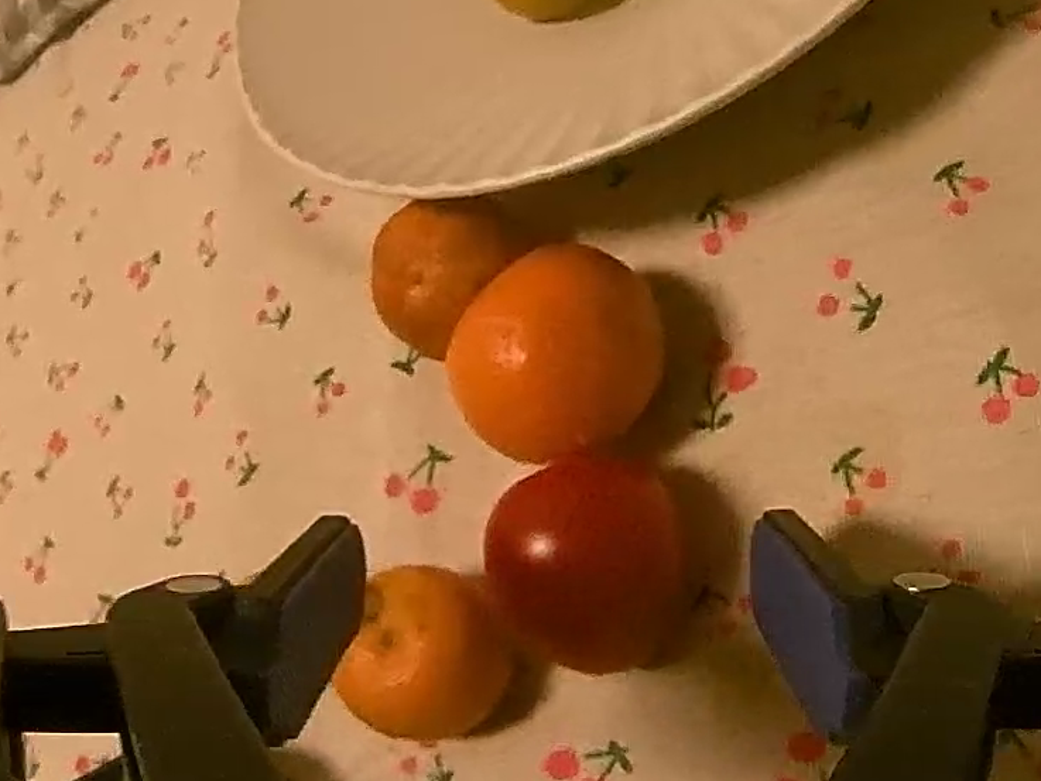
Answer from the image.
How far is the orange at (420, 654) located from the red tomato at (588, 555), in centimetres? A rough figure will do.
4 centimetres
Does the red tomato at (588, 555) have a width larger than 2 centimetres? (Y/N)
Y
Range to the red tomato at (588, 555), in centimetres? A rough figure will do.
17 centimetres
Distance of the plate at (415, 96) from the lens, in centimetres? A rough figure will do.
25 centimetres
